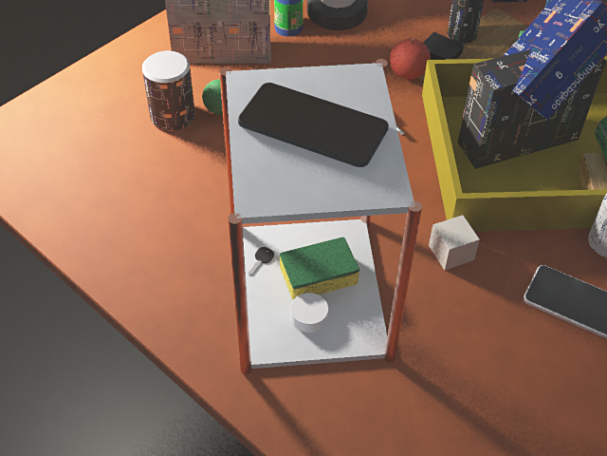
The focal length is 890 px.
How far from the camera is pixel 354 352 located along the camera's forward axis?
1168mm

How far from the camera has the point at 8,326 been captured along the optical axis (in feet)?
7.350

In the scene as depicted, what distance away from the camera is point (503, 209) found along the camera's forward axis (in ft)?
4.192

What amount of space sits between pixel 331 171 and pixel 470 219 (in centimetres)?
39.1

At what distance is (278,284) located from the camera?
123.6 centimetres

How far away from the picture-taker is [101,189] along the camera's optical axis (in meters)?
1.358

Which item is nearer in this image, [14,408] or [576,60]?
[576,60]

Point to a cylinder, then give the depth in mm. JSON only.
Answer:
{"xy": [309, 313], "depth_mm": 1182}

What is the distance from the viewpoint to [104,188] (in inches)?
53.50

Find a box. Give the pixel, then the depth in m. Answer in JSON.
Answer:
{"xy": [443, 47], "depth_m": 1.547}

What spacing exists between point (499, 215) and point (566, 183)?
0.158 metres

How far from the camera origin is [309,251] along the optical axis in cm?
123.0

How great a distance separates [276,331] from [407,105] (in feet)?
1.636

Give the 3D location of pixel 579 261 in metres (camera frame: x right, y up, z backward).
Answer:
(0.398, -0.049, -1.281)

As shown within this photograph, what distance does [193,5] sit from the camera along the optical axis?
1.451 m

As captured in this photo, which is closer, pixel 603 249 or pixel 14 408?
pixel 603 249

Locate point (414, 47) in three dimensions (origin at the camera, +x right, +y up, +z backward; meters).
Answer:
(0.186, 0.300, -1.480)

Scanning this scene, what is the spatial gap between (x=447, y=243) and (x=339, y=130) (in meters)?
0.317
